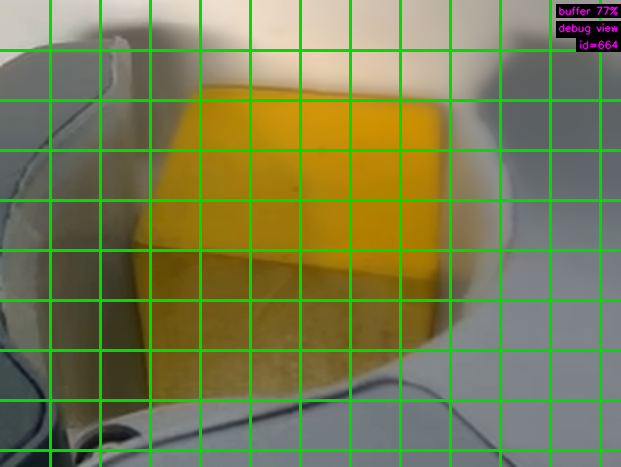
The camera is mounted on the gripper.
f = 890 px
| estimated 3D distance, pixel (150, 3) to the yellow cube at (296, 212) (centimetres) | 4 |
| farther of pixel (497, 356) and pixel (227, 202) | pixel (227, 202) |
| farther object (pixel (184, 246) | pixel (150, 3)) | pixel (150, 3) |
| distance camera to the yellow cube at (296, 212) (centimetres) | 12 |
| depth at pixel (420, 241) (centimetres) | 12 |
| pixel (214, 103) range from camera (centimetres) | 14 |
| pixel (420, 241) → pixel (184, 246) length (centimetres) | 3 |
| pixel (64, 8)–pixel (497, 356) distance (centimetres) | 10 |
